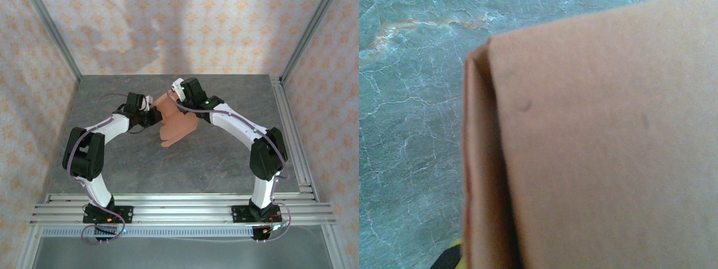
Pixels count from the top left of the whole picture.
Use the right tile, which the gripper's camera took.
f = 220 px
What depth does the camera see the surface at (413, 14) at, in m? -> Looks like 0.141 m.
quick check: the surface at (387, 179) or the surface at (456, 161) closer to cam? -> It looks like the surface at (387, 179) is nearer.
Need depth of the surface at (419, 15) from the camera. Use m. -> Close to 0.143 m.
Taking 0.33 m as the threshold, is the surface at (434, 253) beyond it from the camera? Return a boolean. -> false
distance camera the surface at (392, 11)
Use m. -> It's about 0.133 m away.
how far away is the surface at (425, 148) from the camera in this shot
Use m. -> The depth is 0.145 m.
